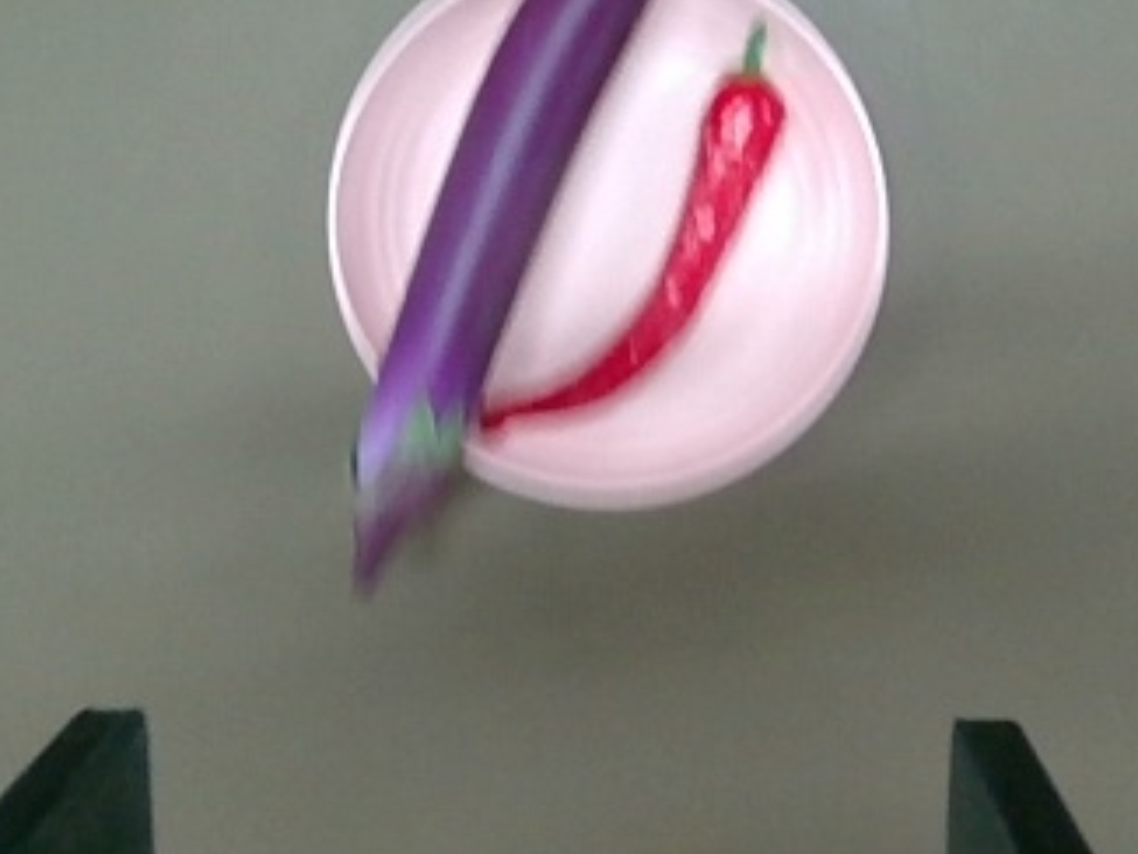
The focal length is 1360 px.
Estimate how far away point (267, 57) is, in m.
0.503
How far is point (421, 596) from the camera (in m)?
0.511
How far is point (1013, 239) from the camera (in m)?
0.497
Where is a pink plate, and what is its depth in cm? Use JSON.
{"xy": [782, 330], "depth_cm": 49.3}
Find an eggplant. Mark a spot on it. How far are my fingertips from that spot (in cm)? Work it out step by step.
Where the fingertips would meet: pixel (556, 745), depth: about 16.4 cm
Eggplant: pixel (554, 57), depth: about 45.0 cm
Ahead = object depth - fingertip depth = 45.0 - 16.4 = 28.6 cm
Right of the fingertips: about -1.8 cm
Down from the fingertips: about -12.0 cm
Distance = sqrt(ahead^2 + right^2 + down^2) = sqrt(28.6^2 + (-1.8)^2 + (-12.0)^2) = 31.1 cm
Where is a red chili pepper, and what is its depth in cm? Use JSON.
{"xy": [744, 120], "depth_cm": 47.6}
